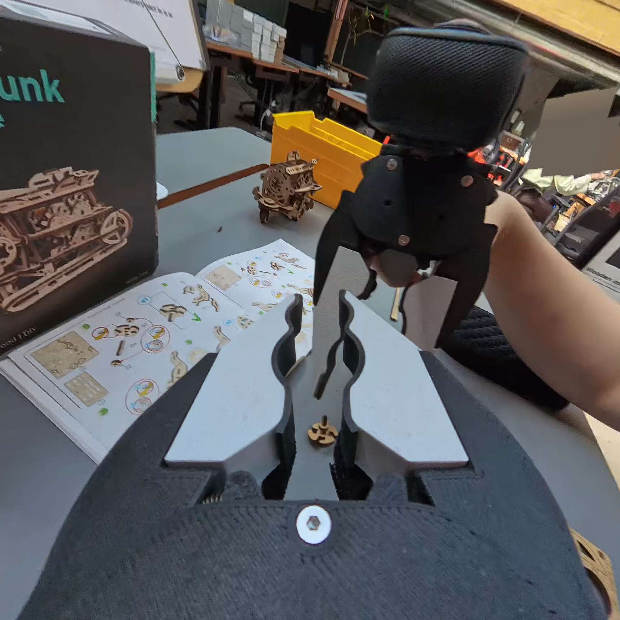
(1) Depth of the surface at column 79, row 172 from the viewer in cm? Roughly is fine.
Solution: 18 cm.
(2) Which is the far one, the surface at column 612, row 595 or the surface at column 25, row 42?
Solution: The surface at column 612, row 595.
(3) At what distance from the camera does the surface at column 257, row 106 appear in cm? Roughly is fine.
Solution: 366 cm.
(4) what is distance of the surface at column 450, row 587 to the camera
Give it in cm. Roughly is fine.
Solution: 4 cm.
